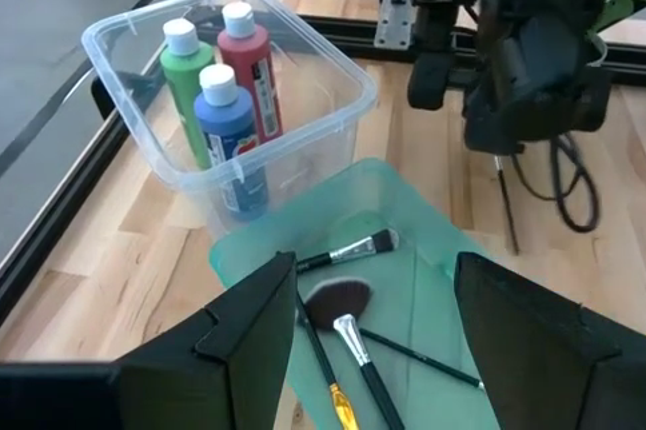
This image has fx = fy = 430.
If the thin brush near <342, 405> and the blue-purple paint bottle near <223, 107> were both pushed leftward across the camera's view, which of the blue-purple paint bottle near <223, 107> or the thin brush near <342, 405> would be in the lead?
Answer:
the blue-purple paint bottle
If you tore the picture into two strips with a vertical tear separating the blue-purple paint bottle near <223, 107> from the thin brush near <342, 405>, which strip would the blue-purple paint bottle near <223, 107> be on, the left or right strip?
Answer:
left
